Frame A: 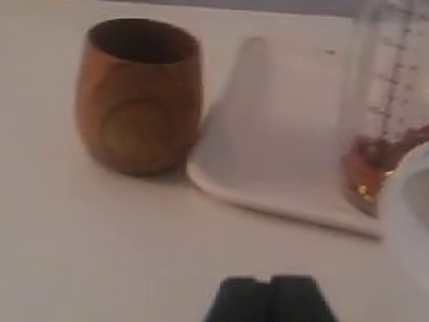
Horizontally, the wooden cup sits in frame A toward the left.
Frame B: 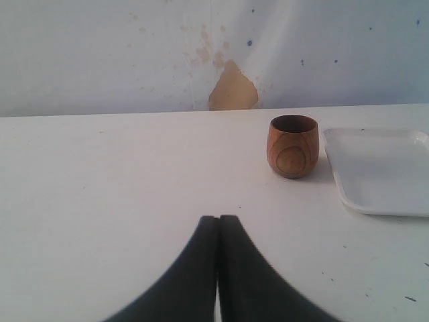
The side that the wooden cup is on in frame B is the right.
